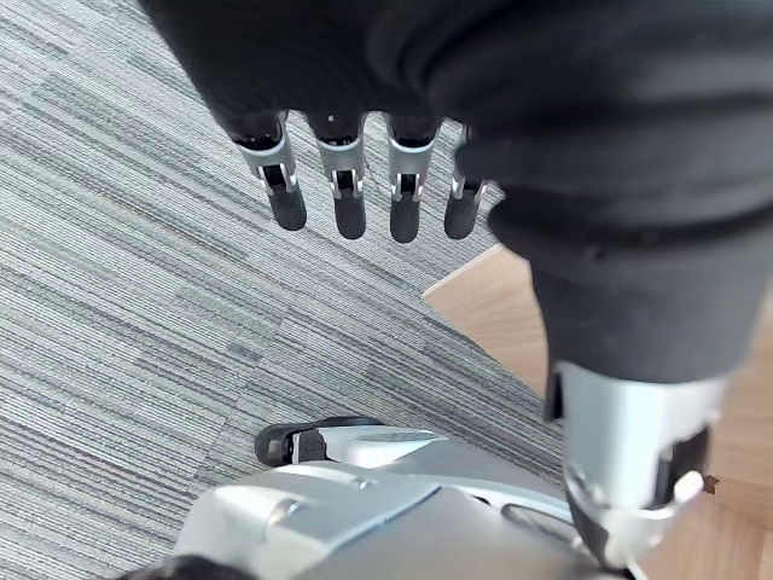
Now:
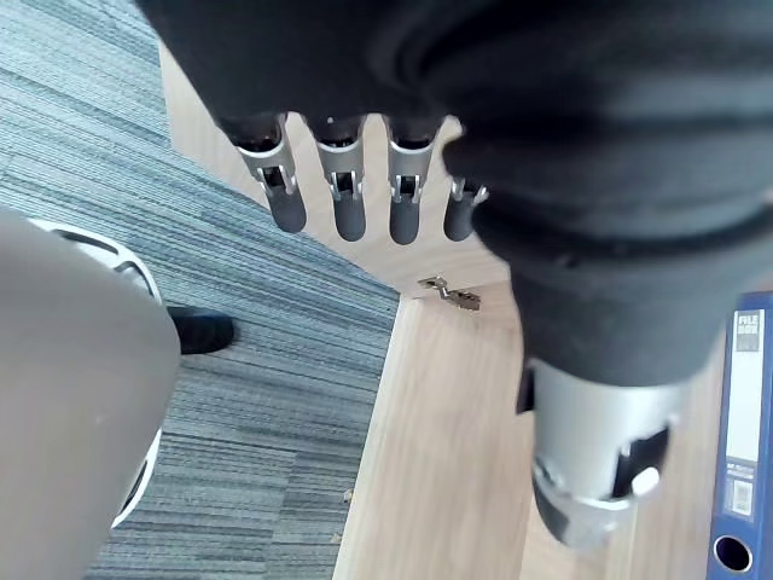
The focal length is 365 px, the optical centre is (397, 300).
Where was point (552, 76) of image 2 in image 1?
on the gripper
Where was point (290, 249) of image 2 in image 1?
[492, 386]
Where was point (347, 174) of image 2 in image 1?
on the gripper
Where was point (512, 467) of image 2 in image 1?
out of view
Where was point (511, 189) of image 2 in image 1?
on the gripper
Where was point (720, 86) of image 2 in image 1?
on the gripper
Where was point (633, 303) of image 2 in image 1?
on the gripper
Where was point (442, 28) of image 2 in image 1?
on the gripper
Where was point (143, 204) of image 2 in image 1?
[382, 338]
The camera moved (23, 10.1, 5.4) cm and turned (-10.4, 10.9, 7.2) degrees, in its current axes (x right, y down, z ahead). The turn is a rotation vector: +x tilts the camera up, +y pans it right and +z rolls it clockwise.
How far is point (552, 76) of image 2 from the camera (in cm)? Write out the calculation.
In image 1: it moves with the camera, so can't triangulate
Depth by eye ~ 4.1 cm
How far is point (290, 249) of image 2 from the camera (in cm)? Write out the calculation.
In image 1: (492, 386)
Lens distortion: small
With the camera's turn undone = (492, 386) rotated by (10.4, -10.9, -7.2) degrees = (425, 309)
Shift in x = 425 - 290 = 135 px
Pixels from centre = 425 - 397 = 28 px
Depth = (focal length * move right - pixels from centre * move ahead) / shift = (365 * 23 - 28 * 5.4) / 135 = (8395 - 151.2) / 135 = 8243.8 / 135 = 61.1 cm
